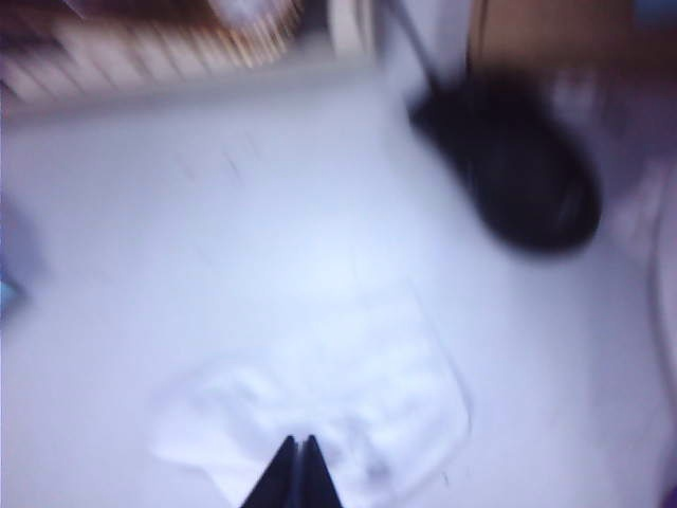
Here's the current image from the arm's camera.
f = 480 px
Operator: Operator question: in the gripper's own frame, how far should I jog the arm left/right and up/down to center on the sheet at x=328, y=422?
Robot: left 0.002 meters, down 0.124 meters
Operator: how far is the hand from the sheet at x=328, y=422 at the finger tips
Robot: about 0.162 meters
